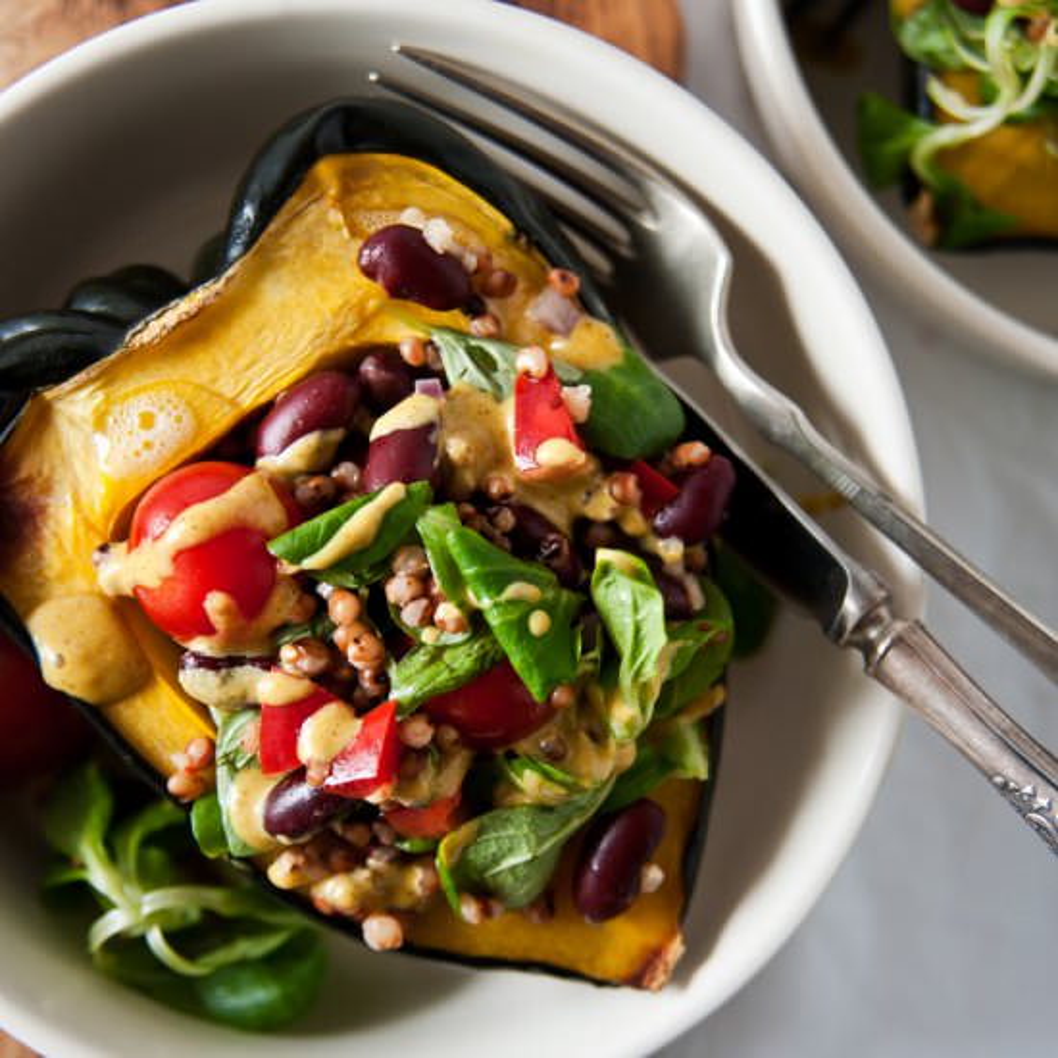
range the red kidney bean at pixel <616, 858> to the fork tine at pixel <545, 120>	4.4 in.
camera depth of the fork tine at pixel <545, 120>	14.2 in.
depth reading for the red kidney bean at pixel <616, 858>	13.2 in.
